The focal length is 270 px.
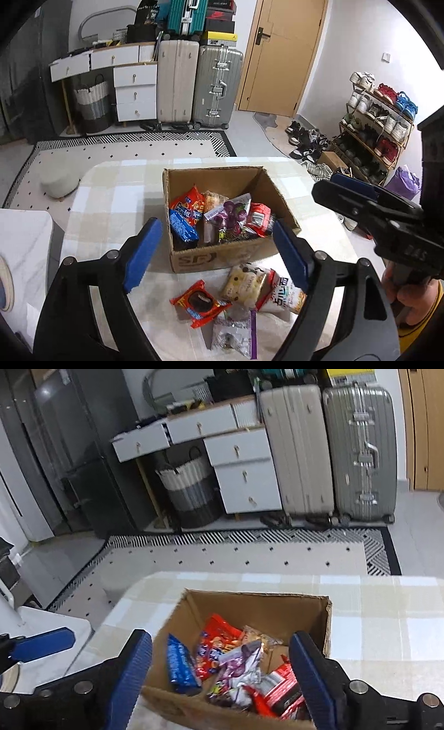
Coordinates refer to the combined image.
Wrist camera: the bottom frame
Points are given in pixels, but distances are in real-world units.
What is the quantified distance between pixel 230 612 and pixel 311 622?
0.115 metres

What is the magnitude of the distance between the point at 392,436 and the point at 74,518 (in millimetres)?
2825

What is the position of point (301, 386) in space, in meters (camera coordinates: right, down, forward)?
(0.411, -0.859, 1.149)

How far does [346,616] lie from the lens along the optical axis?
397 millimetres

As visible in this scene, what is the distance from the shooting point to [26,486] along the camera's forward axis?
2.436 meters

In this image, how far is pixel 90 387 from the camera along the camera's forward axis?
1.563 m

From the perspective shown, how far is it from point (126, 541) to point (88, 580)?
486mm

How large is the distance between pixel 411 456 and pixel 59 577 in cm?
305.3

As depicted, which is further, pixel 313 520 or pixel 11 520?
pixel 11 520

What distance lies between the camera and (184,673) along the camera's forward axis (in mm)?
295

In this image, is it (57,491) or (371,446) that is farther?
(57,491)

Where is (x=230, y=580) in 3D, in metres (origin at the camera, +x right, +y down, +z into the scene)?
(0.017, 0.065, 0.549)

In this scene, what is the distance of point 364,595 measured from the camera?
1.380 feet

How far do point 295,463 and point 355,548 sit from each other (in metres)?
0.580

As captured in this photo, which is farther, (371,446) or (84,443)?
(84,443)

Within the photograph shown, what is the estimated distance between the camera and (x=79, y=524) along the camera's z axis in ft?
8.240

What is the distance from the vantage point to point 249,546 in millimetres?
1586

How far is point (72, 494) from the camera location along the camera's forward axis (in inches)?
88.09

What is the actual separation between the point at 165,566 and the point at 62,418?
153.4 centimetres

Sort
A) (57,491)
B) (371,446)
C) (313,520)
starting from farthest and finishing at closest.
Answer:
(57,491) → (313,520) → (371,446)

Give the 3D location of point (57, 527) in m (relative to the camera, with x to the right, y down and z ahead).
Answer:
(-1.937, -0.301, 2.687)

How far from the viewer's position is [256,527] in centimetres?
175.1

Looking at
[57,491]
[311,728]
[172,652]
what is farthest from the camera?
[57,491]
